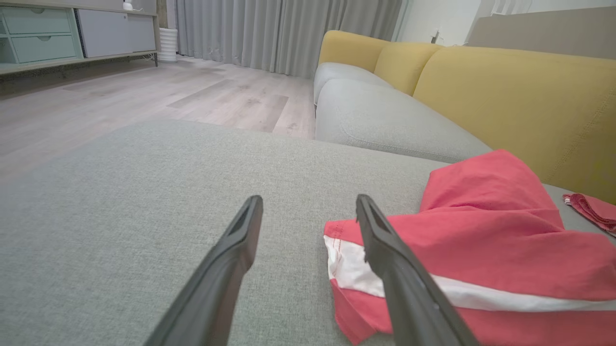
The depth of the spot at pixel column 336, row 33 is 98.8 inches.
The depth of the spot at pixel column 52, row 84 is 59.2 inches.
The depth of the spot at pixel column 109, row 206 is 8.9 inches.
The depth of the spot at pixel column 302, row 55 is 130.8 inches.
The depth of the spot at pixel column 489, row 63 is 36.4 inches.
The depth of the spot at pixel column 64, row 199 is 8.9 inches.
